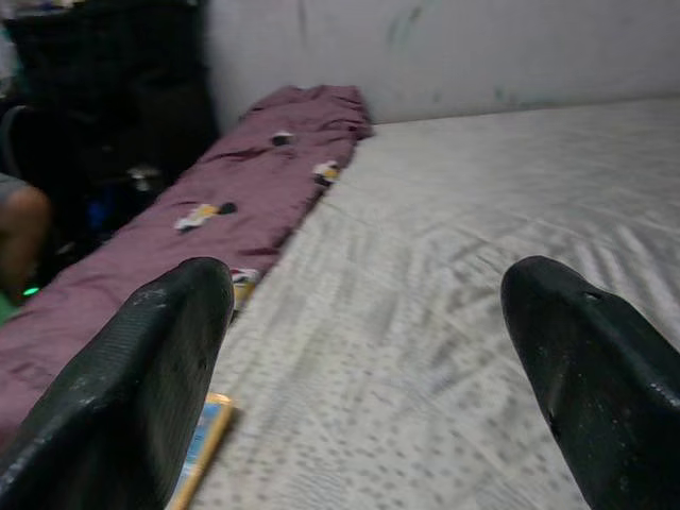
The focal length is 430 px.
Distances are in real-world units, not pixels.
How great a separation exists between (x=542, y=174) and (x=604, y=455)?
0.88 meters

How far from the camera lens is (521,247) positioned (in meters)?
0.64

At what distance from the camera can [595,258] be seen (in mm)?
580

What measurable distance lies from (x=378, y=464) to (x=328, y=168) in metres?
0.74

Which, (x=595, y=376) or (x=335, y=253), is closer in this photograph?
(x=595, y=376)

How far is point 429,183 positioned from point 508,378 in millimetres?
535

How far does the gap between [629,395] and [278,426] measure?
41.9 cm

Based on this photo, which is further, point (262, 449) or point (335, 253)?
point (335, 253)

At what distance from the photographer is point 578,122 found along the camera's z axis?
1060 mm

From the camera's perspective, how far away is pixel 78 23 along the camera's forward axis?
1033 millimetres

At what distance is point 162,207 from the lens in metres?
0.98

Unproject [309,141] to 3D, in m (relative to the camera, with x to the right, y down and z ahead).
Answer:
(-0.089, -0.309, 1.154)

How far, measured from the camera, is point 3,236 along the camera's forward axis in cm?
102.4

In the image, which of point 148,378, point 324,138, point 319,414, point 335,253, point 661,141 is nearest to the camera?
point 148,378

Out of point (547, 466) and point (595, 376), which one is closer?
point (595, 376)

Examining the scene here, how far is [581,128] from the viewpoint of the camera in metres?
1.02

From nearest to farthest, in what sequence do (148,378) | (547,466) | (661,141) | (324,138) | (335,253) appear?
1. (148,378)
2. (547,466)
3. (335,253)
4. (661,141)
5. (324,138)

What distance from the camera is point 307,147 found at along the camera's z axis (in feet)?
3.69

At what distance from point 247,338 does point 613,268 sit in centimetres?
49.0

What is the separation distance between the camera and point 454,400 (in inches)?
16.71

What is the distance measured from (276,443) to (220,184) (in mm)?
739

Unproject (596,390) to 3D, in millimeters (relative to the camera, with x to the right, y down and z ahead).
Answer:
(40, 21, 68)

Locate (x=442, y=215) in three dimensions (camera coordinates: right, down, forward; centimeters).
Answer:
(17.9, -7.4, 76.7)
